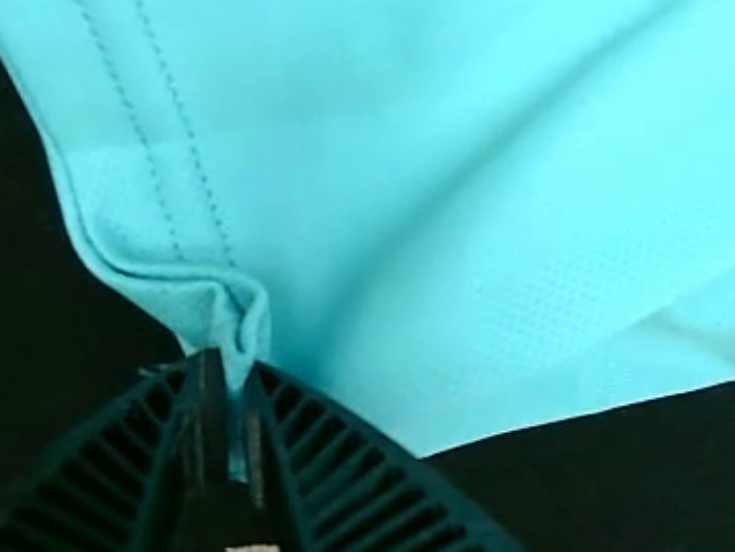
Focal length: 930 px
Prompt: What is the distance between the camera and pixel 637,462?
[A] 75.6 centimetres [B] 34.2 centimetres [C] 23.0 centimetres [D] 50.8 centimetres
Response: [C] 23.0 centimetres

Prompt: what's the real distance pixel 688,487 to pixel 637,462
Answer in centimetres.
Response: 2.0 centimetres.

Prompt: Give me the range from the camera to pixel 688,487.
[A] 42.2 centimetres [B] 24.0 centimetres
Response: [B] 24.0 centimetres

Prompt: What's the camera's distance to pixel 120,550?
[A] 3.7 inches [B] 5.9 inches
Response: [A] 3.7 inches

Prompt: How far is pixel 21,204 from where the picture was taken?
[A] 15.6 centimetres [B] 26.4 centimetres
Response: [A] 15.6 centimetres

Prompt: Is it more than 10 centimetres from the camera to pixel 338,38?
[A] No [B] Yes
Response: [B] Yes

